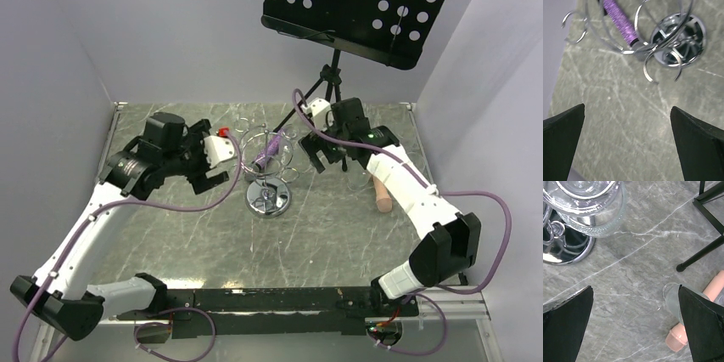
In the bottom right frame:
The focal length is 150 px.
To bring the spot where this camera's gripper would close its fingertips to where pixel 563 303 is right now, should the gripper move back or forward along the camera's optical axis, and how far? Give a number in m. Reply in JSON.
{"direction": "back", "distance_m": 0.051}

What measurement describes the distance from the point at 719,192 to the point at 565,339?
31.5 centimetres

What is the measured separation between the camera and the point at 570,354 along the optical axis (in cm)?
10.4

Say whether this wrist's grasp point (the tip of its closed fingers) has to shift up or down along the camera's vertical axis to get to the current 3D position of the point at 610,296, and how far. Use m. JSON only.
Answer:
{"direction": "down", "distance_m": 0.042}

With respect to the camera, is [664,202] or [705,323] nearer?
[705,323]

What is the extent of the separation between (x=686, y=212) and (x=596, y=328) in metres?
0.350

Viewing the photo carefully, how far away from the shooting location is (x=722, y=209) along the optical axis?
35.2cm

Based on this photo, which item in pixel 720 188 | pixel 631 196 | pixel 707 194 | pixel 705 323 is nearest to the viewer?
pixel 705 323

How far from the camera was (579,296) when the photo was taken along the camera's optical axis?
11.8cm

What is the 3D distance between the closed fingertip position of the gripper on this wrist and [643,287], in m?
0.213

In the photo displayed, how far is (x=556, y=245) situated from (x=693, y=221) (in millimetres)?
312

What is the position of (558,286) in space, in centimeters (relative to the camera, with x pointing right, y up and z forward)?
(-16.7, -3.3, 33.7)

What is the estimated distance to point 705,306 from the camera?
0.088 metres

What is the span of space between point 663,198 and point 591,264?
22.2 cm

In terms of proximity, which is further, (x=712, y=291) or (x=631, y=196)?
(x=712, y=291)

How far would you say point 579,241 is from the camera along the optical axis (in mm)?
316

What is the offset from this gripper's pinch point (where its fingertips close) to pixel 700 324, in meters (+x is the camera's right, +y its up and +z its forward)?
(0.040, -0.016, -0.058)

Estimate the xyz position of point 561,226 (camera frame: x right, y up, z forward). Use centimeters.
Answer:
(-14.3, 8.9, 30.1)

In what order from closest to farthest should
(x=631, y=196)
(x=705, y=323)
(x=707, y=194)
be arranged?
(x=705, y=323) → (x=707, y=194) → (x=631, y=196)

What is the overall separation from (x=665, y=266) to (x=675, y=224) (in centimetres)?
10.1

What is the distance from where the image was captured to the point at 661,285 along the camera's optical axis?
364 mm

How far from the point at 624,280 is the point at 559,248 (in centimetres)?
15.2

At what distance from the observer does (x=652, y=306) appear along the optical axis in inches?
14.57

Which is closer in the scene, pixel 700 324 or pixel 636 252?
pixel 700 324

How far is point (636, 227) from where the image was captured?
1.102 ft

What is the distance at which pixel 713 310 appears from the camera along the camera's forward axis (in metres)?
0.082

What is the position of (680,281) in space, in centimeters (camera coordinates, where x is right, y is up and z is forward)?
(11.7, -2.4, 36.8)
